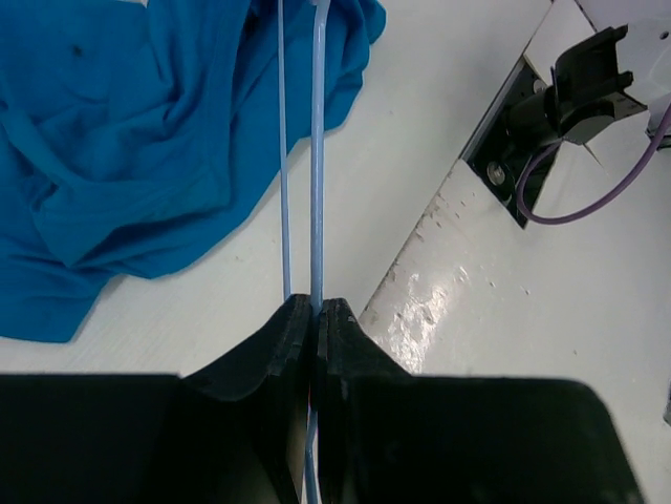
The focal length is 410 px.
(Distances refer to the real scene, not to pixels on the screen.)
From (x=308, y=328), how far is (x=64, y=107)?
246mm

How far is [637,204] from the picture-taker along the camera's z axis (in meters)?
0.632

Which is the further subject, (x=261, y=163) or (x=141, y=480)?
(x=261, y=163)

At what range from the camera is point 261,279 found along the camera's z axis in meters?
0.341

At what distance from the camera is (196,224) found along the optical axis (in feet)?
0.965

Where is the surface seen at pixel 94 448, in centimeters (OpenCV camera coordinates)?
(-1.8, 1.4, 3.0)

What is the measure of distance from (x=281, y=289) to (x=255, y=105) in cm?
14.7

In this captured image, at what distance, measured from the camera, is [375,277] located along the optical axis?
1.290 ft

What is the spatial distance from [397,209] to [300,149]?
0.381 feet

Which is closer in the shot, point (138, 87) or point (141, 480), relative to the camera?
point (141, 480)

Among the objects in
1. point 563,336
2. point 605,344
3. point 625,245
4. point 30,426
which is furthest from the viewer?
point 625,245

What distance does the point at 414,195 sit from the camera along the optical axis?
42.8 cm

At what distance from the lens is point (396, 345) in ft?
1.292

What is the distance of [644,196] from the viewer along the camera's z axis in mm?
643

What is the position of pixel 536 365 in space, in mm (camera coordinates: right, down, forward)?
(242, 127, 480)

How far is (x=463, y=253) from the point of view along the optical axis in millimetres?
450

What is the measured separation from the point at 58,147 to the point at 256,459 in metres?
0.249

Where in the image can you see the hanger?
[318,159]
